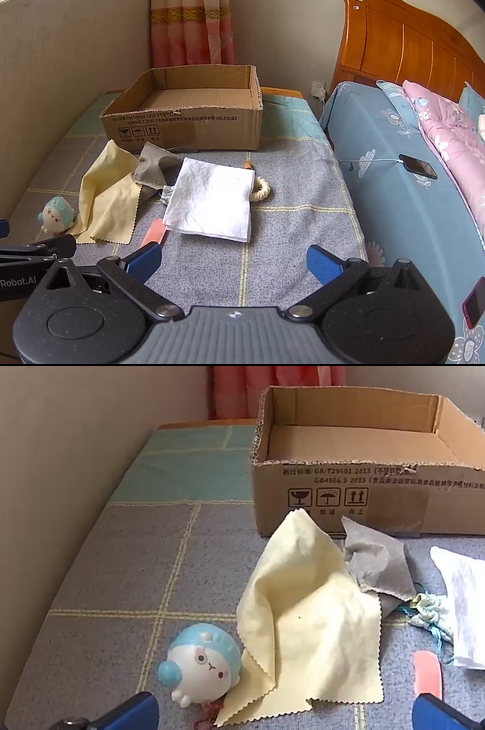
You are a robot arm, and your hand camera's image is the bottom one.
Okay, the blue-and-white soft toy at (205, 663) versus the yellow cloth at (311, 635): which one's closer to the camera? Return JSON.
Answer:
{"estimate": "blue-and-white soft toy"}
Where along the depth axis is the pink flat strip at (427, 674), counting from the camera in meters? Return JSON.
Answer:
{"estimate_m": 0.252}
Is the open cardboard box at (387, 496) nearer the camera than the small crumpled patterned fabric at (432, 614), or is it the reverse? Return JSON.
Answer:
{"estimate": "small crumpled patterned fabric"}
